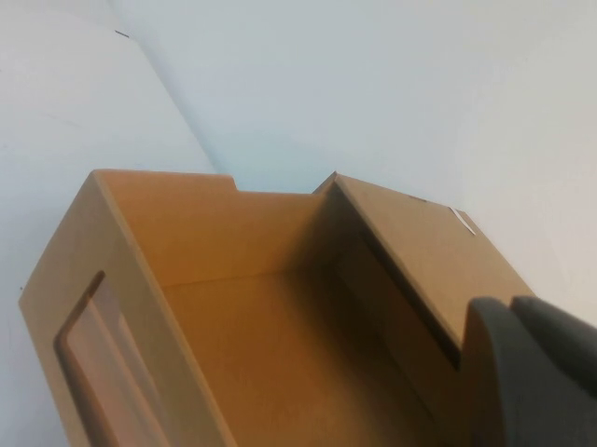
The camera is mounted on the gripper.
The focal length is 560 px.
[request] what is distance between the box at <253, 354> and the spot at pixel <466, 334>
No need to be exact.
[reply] About 0.35 metres apart.
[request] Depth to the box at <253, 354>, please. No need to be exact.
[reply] It's about 0.45 metres away.
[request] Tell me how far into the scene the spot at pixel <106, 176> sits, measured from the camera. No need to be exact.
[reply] Roughly 0.29 metres from the viewpoint.
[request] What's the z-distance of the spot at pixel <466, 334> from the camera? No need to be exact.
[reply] Roughly 0.12 metres.
